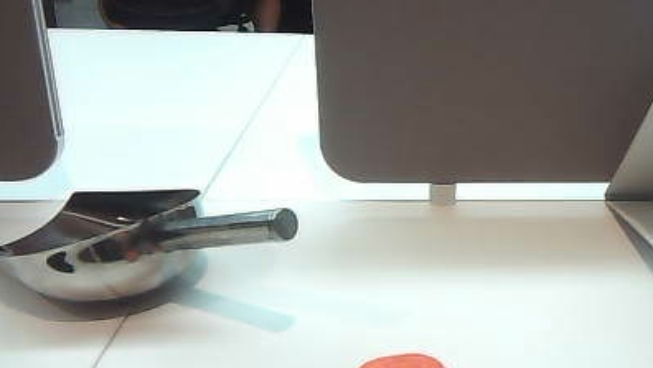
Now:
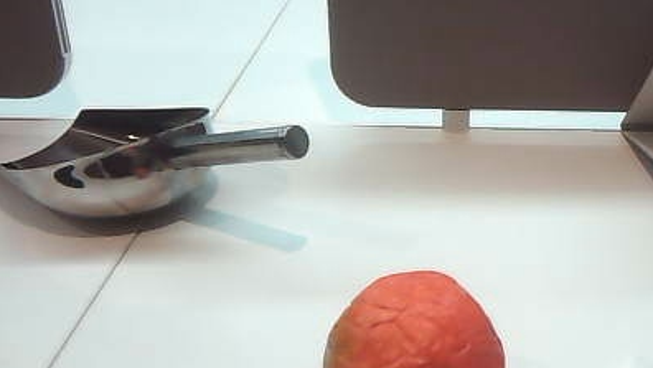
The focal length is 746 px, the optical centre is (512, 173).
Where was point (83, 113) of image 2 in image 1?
[74, 195]
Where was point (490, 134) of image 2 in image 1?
[477, 206]
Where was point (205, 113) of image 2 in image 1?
[196, 194]
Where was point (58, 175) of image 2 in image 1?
[50, 261]
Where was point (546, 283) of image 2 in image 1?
[532, 358]
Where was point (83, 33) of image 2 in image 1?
[74, 112]
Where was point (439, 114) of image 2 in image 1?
[426, 188]
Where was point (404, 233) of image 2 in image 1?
[392, 310]
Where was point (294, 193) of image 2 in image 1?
[282, 272]
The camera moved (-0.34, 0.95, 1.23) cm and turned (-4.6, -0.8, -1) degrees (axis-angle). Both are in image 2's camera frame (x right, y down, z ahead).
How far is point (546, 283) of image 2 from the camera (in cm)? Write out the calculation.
In image 1: (532, 358)
Lens distortion: small
Corrected for the turn = (532, 358) rotated by (4.6, 0.8, 1) degrees = (539, 296)
Shift in y = 296 - 283 = 13 px
Pixels from centre = 296 - 173 = 123 px
Depth = (focal length * move down - pixels from centre * move ahead) / shift = (746 * 0.95 - 123 * 1.23) / 13 = (708.7 - 151.29) / 13 = 557.41 / 13 = 42.9 cm
